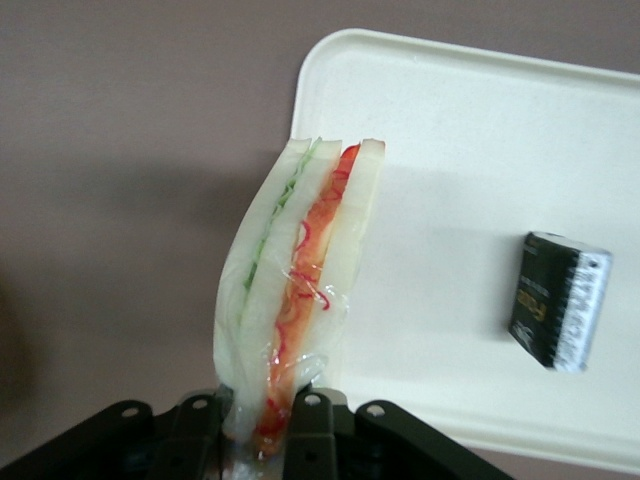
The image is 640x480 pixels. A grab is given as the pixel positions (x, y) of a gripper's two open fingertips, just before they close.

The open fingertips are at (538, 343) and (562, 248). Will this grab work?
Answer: No

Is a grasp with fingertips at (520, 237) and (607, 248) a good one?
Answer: Yes

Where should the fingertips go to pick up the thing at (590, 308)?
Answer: [[531, 359], [564, 227]]

